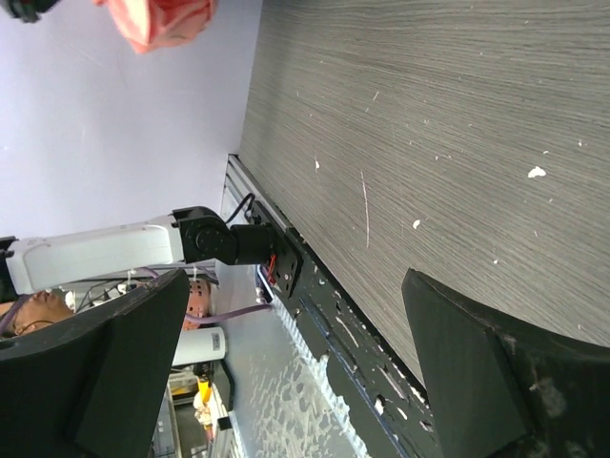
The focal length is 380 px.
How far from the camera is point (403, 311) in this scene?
0.335m

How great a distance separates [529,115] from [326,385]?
0.355 meters

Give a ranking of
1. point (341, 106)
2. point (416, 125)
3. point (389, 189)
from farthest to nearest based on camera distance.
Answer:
point (341, 106)
point (389, 189)
point (416, 125)

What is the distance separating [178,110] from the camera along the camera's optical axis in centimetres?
73.8

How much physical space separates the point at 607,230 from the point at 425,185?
0.442 feet

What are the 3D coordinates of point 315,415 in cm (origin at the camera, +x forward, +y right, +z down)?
(47.1, 2.0, 23.0)

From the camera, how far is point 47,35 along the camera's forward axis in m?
0.608

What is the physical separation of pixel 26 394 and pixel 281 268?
0.489 m

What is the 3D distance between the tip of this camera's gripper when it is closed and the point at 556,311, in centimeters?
17.1

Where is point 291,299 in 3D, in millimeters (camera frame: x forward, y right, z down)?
(536, -12, 94)

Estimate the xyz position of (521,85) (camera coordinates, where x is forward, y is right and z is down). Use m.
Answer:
(0.237, 0.142, -0.095)

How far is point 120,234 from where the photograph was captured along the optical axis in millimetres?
464

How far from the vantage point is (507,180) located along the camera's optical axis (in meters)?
0.246

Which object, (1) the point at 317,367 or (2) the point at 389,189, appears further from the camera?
(1) the point at 317,367

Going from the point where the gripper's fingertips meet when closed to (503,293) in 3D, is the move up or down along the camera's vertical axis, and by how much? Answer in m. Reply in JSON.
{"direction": "down", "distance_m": 0.022}

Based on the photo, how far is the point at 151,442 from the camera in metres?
0.114

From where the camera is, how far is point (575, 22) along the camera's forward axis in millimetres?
210

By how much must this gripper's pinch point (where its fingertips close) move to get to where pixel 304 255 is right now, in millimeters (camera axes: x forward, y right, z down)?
(353, 8, 11)

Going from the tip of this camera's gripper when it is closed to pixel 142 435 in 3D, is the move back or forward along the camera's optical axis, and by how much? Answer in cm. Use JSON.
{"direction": "back", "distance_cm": 4.2}

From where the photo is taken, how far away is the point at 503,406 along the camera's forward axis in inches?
3.05

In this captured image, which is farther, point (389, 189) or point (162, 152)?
point (162, 152)

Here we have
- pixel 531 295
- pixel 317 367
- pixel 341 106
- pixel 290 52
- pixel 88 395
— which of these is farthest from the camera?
pixel 290 52

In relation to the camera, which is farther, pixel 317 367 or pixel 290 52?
pixel 290 52

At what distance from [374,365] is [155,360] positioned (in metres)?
0.296

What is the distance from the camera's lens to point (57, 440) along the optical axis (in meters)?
0.072

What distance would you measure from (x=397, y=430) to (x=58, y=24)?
76.1 centimetres

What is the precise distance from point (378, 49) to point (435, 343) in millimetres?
330
